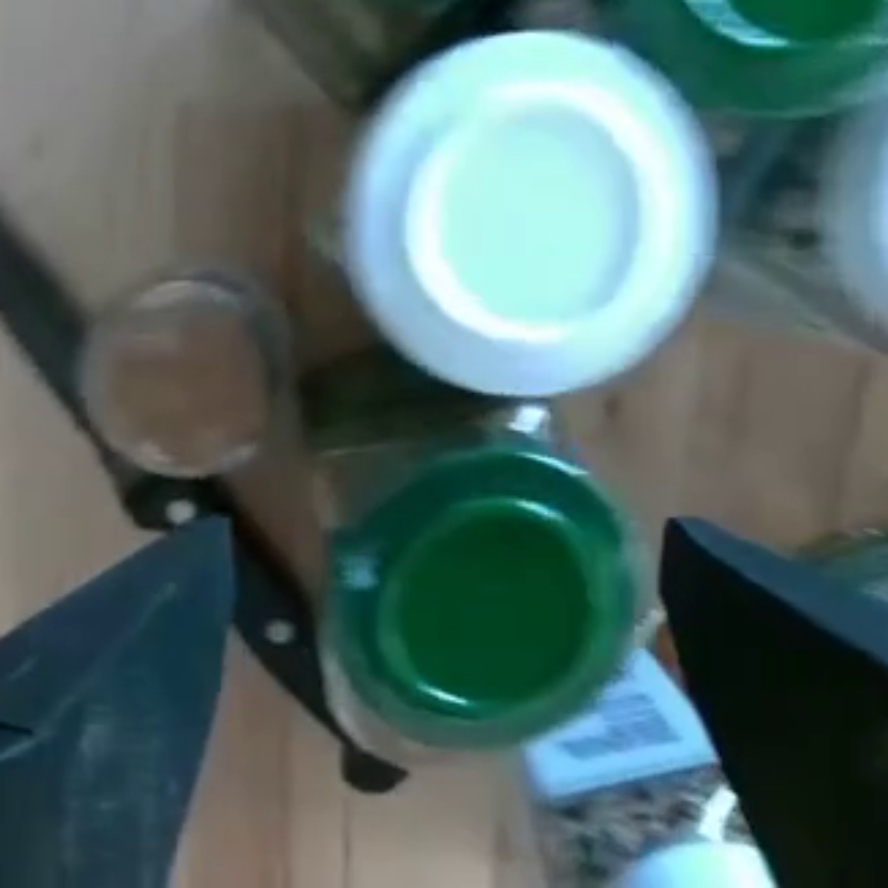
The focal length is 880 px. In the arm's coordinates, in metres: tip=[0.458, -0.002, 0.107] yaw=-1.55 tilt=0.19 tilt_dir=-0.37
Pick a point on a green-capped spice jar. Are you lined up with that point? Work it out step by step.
Green-capped spice jar: pixel (480, 546)
Spot straight below the gripper: (446, 532)
Gap right in the image: about 0.004 m
Gap up in the image: about -0.002 m
Image right, in the arm's axes = (cos(yaw), sin(yaw)) = (cos(-1.55), sin(-1.55)) = (0.021, -1.000)
Image up, in the arm's axes = (-sin(yaw), cos(yaw)) = (1.000, 0.021)
Move = gap right * image right + gap up * image up = 0.004 * (0.021, -1.000) + (-0.002) * (1.000, 0.021) = (-0.002, -0.004) m
New position = tip + move = (0.458, -0.002) + (-0.002, -0.004) = (0.456, -0.006) m
Distance to move = sqrt((-0.002)^2 + (-0.004)^2) = 0.004 m
Lined up (within 0.02 m)? 0.004 < 0.02, so yes
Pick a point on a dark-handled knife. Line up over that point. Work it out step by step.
Dark-handled knife: pixel (20, 287)
Spot straight below the gripper: (446, 532)
Gap right in the image: about -0.084 m
Gap up in the image: about 0.027 m
Image right, in the arm's axes = (cos(yaw), sin(yaw)) = (cos(-1.55), sin(-1.55)) = (0.021, -1.000)
Image up, in the arm's axes = (-sin(yaw), cos(yaw)) = (1.000, 0.021)
Move = gap right * image right + gap up * image up = -0.084 * (0.021, -1.000) + 0.027 * (1.000, 0.021) = (0.025, 0.085) m
New position = tip + move = (0.458, -0.002) + (0.025, 0.085) = (0.483, 0.083) m
Distance to move = sqrt(0.025^2 + 0.085^2) = 0.089 m
Already lined up (within 0.02 m)? 0.089 >= 0.02, so no
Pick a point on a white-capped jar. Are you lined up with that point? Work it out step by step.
White-capped jar: pixel (529, 189)
Spot straight below the gripper: (446, 532)
Gap right in the image: about 0.009 m
Gap up in the image: about 0.044 m
Image right, in the arm's axes = (cos(yaw), sin(yaw)) = (cos(-1.55), sin(-1.55)) = (0.021, -1.000)
Image up, in the arm's axes = (-sin(yaw), cos(yaw)) = (1.000, 0.021)
Move = gap right * image right + gap up * image up = 0.009 * (0.021, -1.000) + 0.044 * (1.000, 0.021) = (0.044, -0.008) m
New position = tip + move = (0.458, -0.002) + (0.044, -0.008) = (0.502, -0.010) m
Distance to move = sqrt(0.044^2 + (-0.008)^2) = 0.045 m
Lined up (within 0.02 m)? 0.045 >= 0.02, so no
